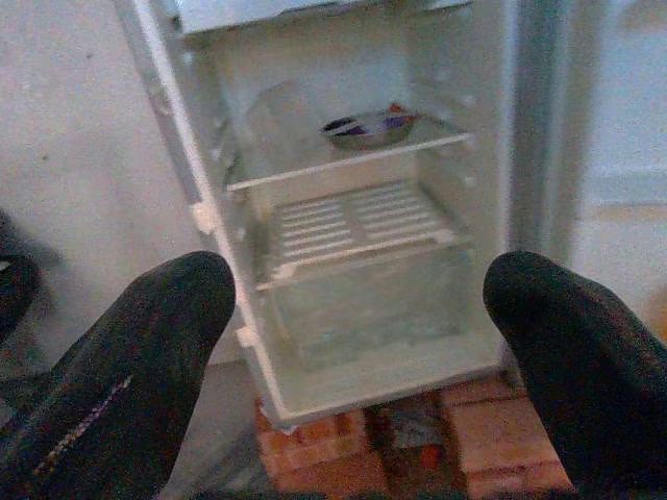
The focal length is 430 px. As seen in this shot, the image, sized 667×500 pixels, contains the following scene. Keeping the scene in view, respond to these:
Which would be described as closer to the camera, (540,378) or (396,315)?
(540,378)

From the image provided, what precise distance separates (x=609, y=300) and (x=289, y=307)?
2.324ft

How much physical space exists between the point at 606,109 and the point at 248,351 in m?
0.568

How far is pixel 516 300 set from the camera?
9.1 cm

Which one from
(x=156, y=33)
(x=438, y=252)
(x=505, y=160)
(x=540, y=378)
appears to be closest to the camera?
(x=540, y=378)

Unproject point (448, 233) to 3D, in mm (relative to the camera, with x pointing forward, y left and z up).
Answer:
(706, -187, 26)

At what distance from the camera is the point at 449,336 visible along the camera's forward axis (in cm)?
83.2

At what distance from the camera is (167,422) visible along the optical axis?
0.233ft

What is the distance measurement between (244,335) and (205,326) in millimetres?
568

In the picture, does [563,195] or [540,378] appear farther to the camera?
[563,195]

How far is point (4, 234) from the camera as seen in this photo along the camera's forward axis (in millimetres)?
952

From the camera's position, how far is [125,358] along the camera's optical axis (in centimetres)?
6.2

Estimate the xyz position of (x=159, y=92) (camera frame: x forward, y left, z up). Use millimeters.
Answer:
(465, 194, 174)

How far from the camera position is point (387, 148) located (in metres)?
0.638

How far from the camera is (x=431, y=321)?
82.4cm

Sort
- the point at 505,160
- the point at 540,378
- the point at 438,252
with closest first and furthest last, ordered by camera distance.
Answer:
the point at 540,378 → the point at 505,160 → the point at 438,252

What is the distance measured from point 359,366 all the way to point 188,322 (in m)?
0.770

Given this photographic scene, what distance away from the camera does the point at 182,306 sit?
0.077 meters

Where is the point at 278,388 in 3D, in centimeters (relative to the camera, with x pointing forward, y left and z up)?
(71.1, 9.6, -23.3)

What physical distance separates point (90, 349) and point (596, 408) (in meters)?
0.080

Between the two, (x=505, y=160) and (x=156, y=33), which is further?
(x=505, y=160)

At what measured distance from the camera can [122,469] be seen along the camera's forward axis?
61 mm

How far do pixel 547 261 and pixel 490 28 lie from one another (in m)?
0.520
